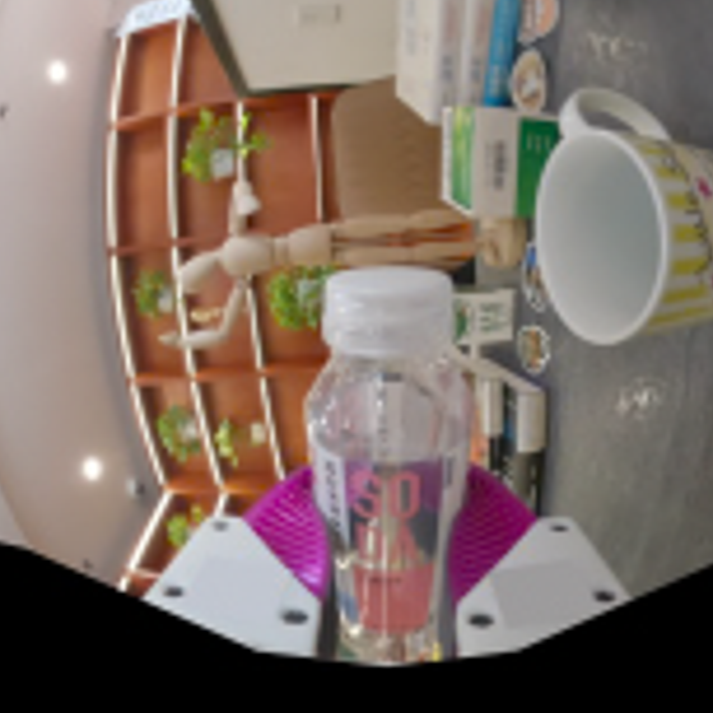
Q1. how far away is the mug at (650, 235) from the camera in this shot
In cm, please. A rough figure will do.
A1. 14 centimetres.

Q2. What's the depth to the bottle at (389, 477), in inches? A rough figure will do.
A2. 4 inches.

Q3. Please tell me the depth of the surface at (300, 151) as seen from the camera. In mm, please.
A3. 2171 millimetres.

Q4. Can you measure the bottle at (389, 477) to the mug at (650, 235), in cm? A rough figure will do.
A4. 15 centimetres.

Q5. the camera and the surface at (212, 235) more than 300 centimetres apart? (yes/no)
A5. No.

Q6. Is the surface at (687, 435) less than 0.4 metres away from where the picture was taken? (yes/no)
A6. Yes.

